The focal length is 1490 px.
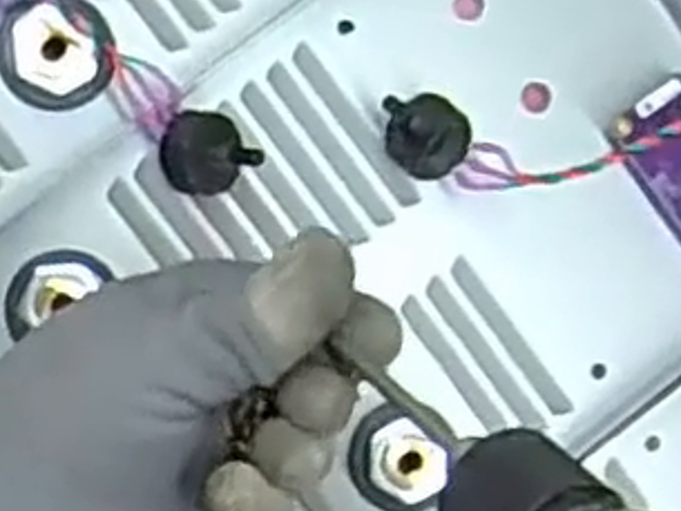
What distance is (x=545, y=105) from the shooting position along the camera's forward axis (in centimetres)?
51.7

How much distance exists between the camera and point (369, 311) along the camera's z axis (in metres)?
0.373

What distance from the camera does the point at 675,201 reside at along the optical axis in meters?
0.511

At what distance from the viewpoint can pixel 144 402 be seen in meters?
0.364

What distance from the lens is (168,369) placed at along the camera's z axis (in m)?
0.366

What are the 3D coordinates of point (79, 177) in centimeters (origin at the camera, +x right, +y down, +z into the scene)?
(-8.6, -2.6, 49.6)

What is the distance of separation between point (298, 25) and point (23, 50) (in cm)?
9.1

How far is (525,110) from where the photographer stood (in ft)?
1.695

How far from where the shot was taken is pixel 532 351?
1.697 ft

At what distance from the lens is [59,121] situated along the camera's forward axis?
0.494 metres

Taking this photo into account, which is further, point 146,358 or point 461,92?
point 461,92

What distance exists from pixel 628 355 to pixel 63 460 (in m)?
0.234

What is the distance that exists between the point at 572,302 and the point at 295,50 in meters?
0.130

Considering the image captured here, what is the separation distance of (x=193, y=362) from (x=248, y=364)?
0.014 m

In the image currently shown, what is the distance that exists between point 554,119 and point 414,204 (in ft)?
0.190

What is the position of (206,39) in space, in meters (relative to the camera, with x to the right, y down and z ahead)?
(-0.045, -0.073, 0.502)

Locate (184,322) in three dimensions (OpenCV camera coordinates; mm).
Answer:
(-39, 17, 371)

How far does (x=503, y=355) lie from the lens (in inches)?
20.37

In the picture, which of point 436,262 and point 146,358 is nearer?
point 146,358

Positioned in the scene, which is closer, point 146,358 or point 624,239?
point 146,358

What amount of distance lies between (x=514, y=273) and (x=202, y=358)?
0.582 ft
